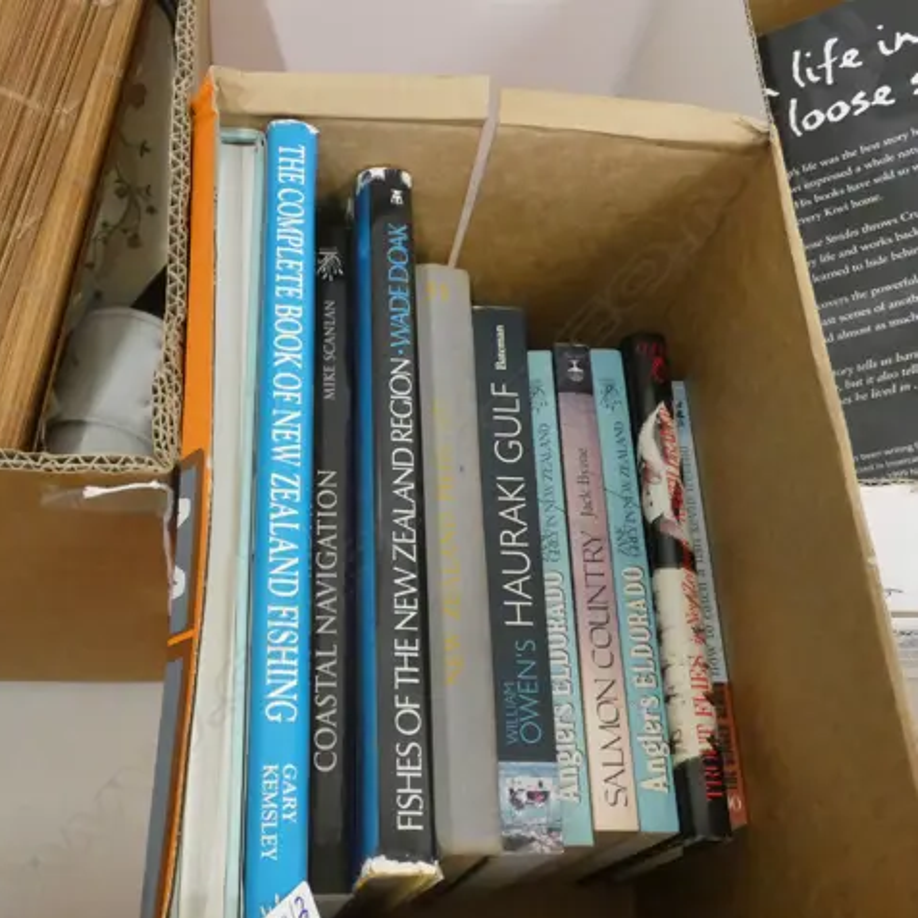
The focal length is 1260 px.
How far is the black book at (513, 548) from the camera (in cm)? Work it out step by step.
Endpoints: (495, 306), (530, 853)
Physical size ≈ 24.4 cm
Apparent size = √((530 − 495)² + (853 − 306)²) = 548 px
Depth = focal length × physical size / apparent size = 1260 × 24.4 / 548 = 56.1 cm
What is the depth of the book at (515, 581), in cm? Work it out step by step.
Endpoints: (501, 308), (532, 853)
Physical size ≈ 24.3 cm
Apparent size = √((532 − 501)² + (853 − 308)²) = 546 px
Depth = focal length × physical size / apparent size = 1260 × 24.3 / 546 = 56.1 cm
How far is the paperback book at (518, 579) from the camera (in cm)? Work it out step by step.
Endpoints: (498, 307), (531, 851)
Physical size ≈ 24.3 cm
Apparent size = √((531 − 498)² + (851 − 307)²) = 545 px
Depth = focal length × physical size / apparent size = 1260 × 24.3 / 545 = 56.2 cm
